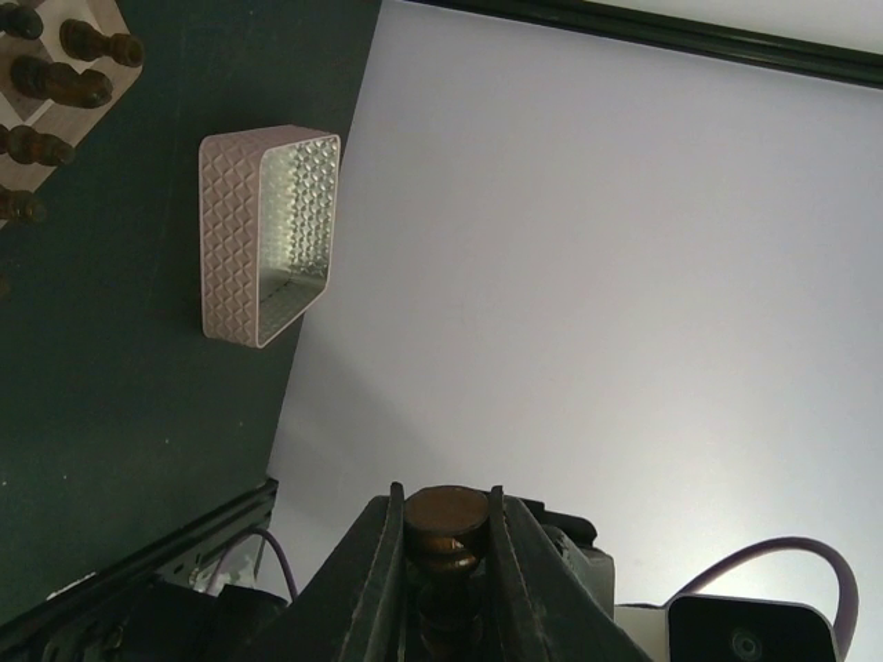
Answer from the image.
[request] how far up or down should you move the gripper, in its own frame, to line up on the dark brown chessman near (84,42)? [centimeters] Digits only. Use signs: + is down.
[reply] -8.6
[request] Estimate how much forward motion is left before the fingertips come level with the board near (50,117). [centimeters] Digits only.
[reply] 18.9
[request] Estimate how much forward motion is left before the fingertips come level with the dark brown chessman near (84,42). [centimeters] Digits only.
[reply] 20.2
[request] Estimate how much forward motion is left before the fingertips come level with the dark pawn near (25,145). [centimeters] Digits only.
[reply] 14.1
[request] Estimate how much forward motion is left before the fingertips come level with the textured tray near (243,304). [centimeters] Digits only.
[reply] 33.8
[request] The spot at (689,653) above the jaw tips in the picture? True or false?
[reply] False.
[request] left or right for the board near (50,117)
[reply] left
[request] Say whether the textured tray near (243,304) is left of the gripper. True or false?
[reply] True.
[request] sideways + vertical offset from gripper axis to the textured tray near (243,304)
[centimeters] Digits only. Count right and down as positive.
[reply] [-17.1, 9.8]
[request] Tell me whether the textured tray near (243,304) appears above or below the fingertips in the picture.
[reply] Above.
